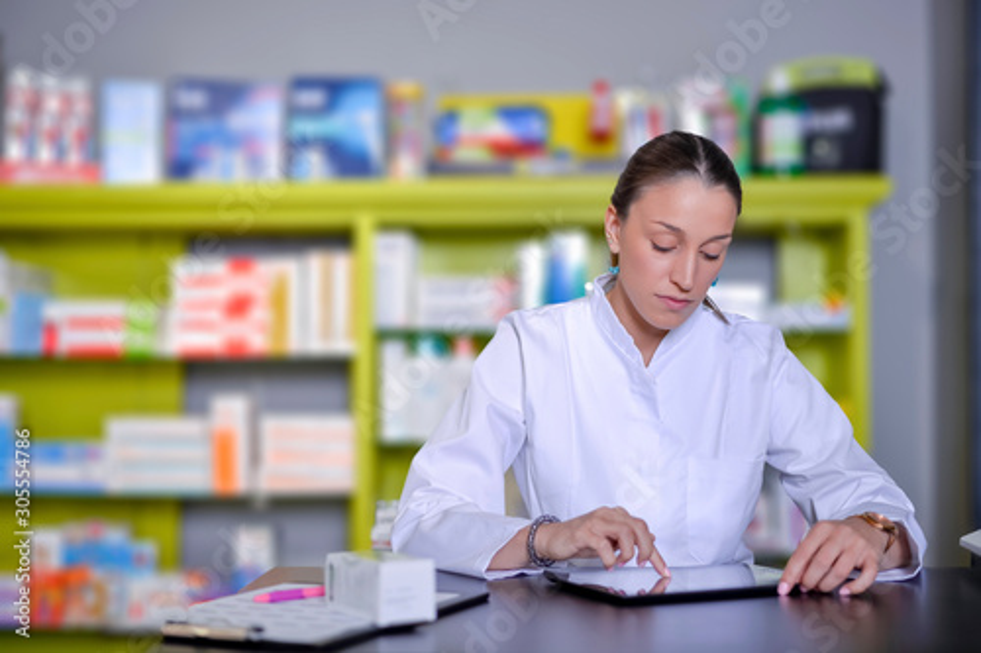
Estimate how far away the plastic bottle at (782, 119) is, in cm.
327.0
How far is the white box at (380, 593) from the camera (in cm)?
108.1
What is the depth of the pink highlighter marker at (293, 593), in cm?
118.8
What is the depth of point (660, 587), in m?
1.26
